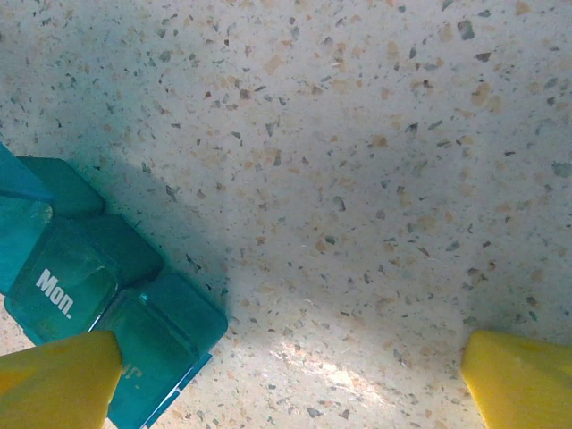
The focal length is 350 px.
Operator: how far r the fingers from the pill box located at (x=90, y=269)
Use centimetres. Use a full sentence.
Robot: Measured from the fingertips, the pill box located at (x=90, y=269) is 6.0 cm away.
